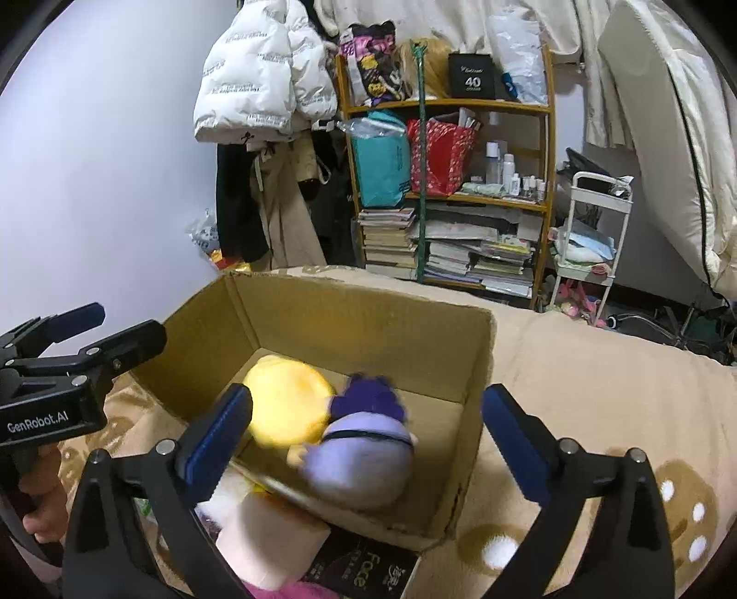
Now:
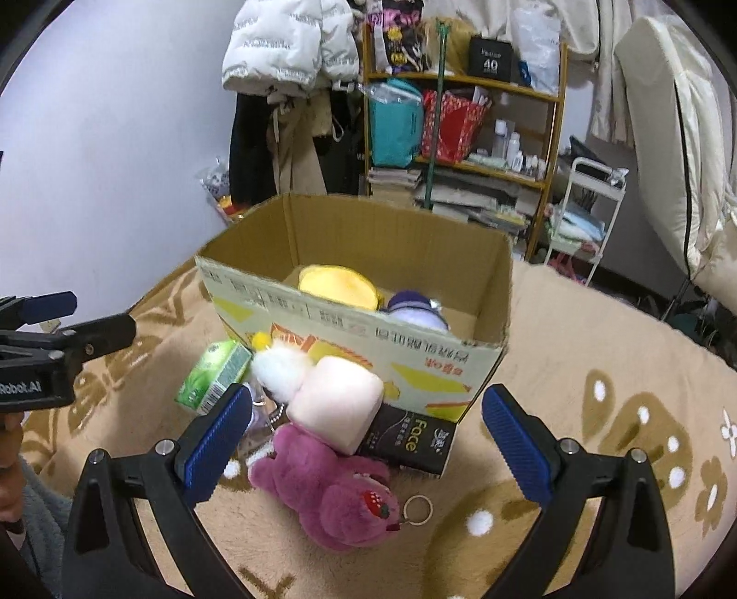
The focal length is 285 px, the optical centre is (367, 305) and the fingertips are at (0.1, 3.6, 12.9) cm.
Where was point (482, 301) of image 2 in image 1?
[470, 381]
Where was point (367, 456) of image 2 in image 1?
[313, 583]
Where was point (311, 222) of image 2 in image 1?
[258, 304]
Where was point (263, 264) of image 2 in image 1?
[214, 352]
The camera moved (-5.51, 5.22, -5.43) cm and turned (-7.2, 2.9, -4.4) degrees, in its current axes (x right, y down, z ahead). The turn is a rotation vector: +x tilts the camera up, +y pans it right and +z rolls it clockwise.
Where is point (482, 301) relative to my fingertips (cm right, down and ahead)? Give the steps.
Same point in image 1: (470, 381)
Lens distortion: too large to triangulate
Depth ≈ 29.0 cm
Right of the camera ≈ 12.5 cm
Down from the camera ≈ -0.5 cm
Offset = (right, down, depth) - fingertips = (12.5, -0.5, 29.0) - (0.1, 3.6, 12.9) = (12.4, -4.1, 16.1) cm
Between the fingers? no
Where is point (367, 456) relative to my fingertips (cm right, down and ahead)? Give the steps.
Same point in image 1: (313, 583)
Lens distortion: too large to triangulate
Depth ≈ 19.1 cm
Right of the camera ≈ 0.0 cm
Down from the camera ≈ 11.3 cm
Offset = (right, down, depth) - fingertips = (0.0, 11.3, 19.1) - (0.1, 3.6, 12.9) = (-0.1, 7.7, 6.2) cm
Between the fingers? no
